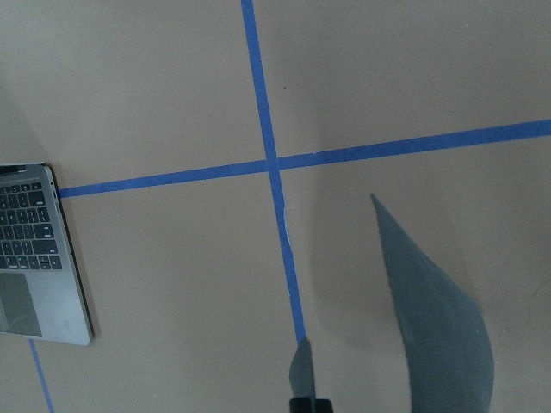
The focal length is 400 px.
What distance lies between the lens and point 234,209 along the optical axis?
0.349 meters

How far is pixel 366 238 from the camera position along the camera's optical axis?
0.306 meters

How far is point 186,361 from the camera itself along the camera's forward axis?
412 millimetres

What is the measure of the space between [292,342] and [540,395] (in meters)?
0.189

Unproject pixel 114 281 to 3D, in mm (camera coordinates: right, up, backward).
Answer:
(-174, -83, -430)

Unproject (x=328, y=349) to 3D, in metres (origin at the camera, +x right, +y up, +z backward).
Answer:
(0.045, -0.124, -0.341)

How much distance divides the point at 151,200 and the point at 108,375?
0.773 ft

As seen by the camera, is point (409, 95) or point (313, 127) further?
point (313, 127)

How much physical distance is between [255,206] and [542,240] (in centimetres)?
20.9

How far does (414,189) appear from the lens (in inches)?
11.19

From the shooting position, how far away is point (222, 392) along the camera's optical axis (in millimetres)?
401

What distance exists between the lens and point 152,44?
34.7cm

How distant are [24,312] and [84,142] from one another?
251mm

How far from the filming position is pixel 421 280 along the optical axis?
11.58 inches

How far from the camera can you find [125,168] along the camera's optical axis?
15.35 inches

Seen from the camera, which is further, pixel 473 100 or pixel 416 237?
pixel 416 237

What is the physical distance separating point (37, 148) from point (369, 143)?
36.2 cm

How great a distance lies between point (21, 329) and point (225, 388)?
0.299m

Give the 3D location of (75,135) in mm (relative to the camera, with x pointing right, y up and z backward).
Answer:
(-206, 72, -408)

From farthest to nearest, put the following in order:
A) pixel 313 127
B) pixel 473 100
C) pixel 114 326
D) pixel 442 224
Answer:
1. pixel 114 326
2. pixel 313 127
3. pixel 442 224
4. pixel 473 100

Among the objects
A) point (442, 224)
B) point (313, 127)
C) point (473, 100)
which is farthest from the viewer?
point (313, 127)

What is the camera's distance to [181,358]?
0.414 m

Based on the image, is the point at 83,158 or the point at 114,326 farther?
the point at 114,326
